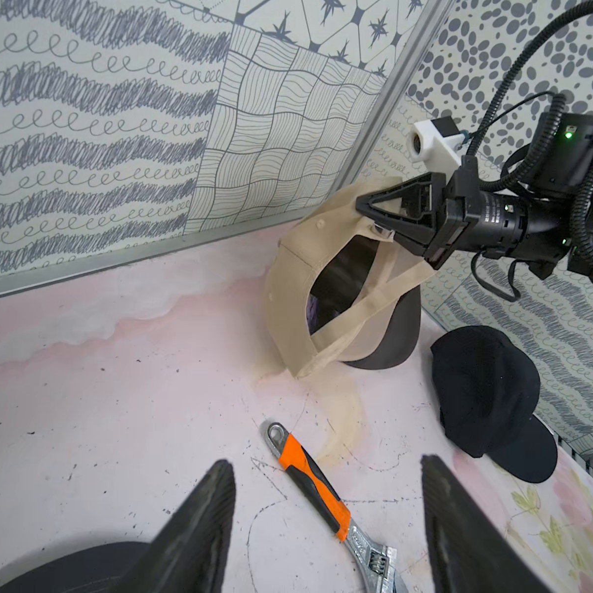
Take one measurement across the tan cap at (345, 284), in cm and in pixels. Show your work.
Real size ≈ 18.1 cm
Edges: (318, 208), (370, 352)
Apparent size = sqrt((370 - 318)^2 + (352 - 208)^2) = 153 px
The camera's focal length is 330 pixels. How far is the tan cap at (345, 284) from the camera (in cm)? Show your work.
Distance from the camera = focal length * real size / apparent size = 330 * 18.1 / 153 = 39.0 cm
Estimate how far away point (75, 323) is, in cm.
33.4
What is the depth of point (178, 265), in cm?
44.5
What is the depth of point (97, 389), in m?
0.31
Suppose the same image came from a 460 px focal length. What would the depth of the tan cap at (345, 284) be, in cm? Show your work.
Distance from the camera = focal length * real size / apparent size = 460 * 18.1 / 153 = 54.4 cm
